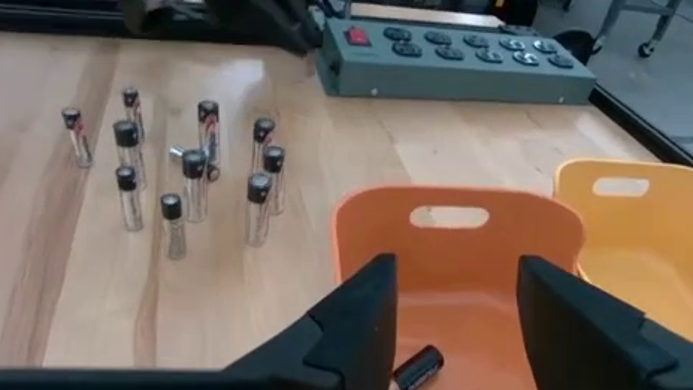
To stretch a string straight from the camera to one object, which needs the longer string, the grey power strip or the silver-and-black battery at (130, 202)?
the grey power strip

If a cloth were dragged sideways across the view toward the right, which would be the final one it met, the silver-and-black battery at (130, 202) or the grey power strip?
the grey power strip

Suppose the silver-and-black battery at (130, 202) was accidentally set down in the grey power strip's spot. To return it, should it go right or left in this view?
left

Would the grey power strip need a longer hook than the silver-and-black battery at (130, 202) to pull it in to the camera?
yes

